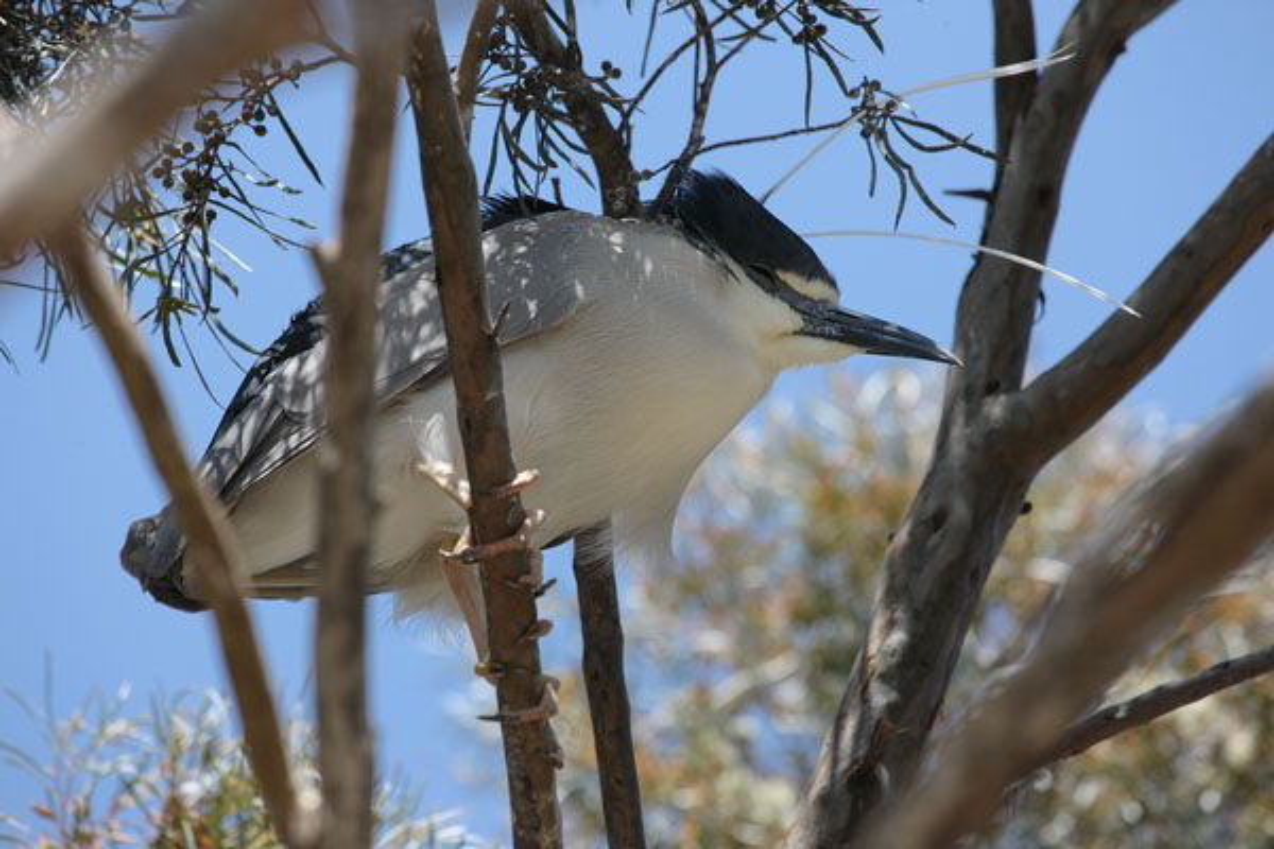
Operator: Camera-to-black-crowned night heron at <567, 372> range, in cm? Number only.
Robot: 94.5
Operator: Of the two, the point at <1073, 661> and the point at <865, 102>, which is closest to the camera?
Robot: point at <1073, 661>
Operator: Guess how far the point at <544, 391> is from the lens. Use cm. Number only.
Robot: 94.1
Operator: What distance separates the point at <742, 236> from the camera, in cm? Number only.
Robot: 103.5
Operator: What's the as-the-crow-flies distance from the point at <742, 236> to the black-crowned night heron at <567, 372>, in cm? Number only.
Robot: 13.6
